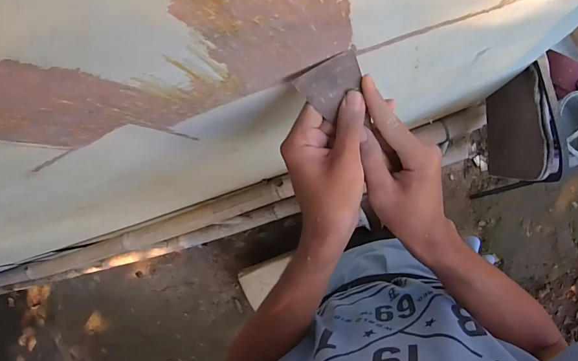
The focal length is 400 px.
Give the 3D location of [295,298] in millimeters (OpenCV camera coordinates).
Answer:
(7, 113, 371)

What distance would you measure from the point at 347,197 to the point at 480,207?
57.31 inches

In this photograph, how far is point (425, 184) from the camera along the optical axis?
332 millimetres

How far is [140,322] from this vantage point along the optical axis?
1.833 m

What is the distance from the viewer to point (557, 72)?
102.1cm

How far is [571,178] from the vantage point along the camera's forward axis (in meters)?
1.462

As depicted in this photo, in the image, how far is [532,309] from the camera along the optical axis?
1.151 feet

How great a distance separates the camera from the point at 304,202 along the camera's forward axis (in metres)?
0.341

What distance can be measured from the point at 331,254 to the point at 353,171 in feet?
0.261

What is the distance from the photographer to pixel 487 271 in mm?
356

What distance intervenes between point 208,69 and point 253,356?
299mm

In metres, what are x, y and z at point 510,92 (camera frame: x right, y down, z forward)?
(0.557, -0.210, 0.869)

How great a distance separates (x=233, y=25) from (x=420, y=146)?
0.627 feet

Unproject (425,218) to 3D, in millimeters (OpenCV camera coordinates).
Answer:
(123, 35, 345)

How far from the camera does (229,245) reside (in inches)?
67.57

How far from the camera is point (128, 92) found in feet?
0.818
